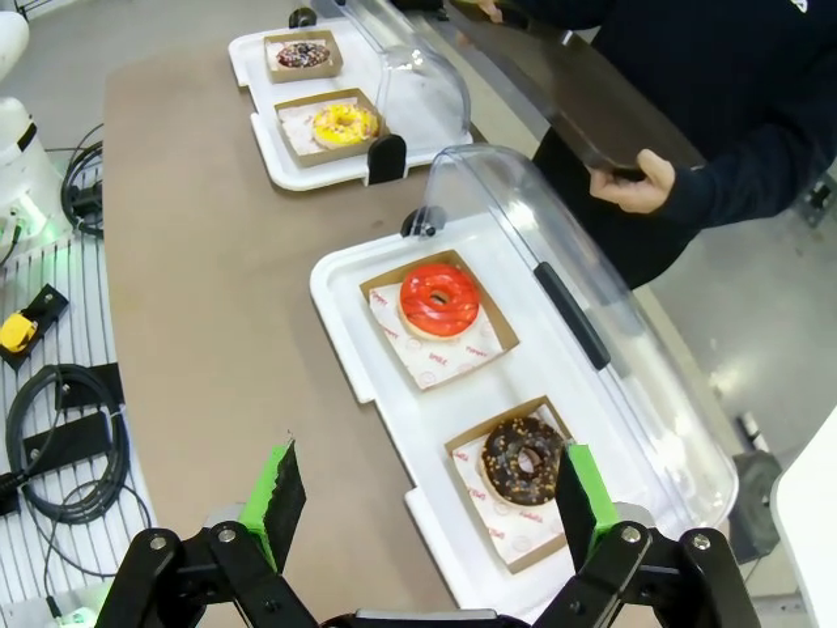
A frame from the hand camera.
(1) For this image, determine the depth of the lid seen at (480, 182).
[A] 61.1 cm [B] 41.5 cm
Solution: B
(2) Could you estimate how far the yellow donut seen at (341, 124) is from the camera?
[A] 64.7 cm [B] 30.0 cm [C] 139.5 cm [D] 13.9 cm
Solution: A
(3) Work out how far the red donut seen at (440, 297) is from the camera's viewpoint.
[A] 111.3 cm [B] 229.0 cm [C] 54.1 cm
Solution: C
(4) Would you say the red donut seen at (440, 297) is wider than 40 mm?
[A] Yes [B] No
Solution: A
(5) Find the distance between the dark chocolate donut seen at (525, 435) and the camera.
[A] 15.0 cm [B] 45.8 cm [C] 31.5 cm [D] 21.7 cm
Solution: B
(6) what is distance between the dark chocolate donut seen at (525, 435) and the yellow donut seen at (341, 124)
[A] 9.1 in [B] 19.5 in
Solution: B
